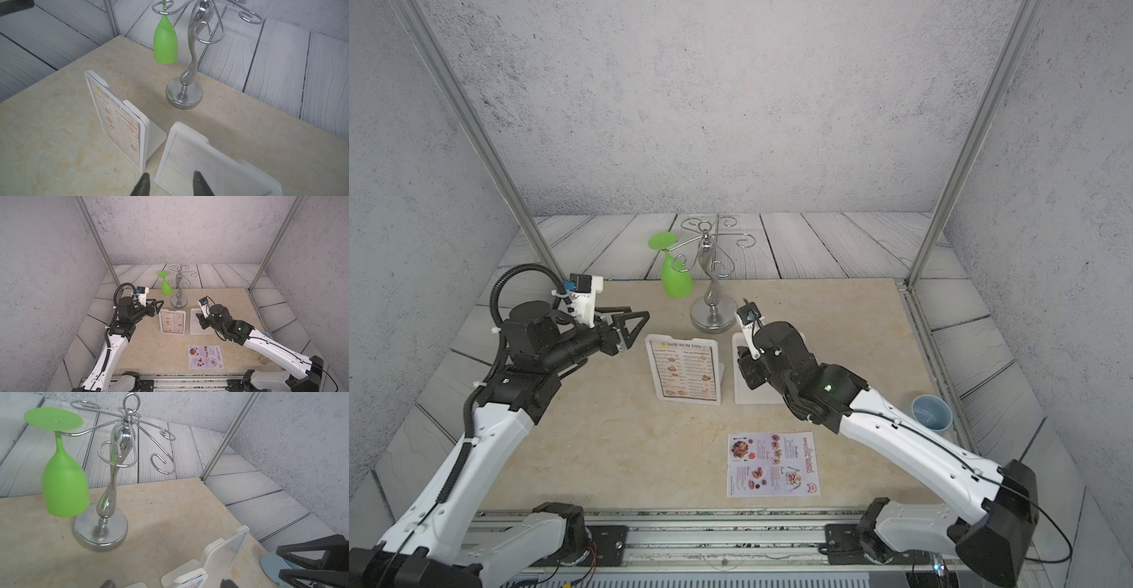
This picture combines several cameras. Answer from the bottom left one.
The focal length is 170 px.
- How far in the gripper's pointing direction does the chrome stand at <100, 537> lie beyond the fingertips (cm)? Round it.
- Still 27cm.
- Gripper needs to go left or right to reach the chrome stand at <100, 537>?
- Easy: left.
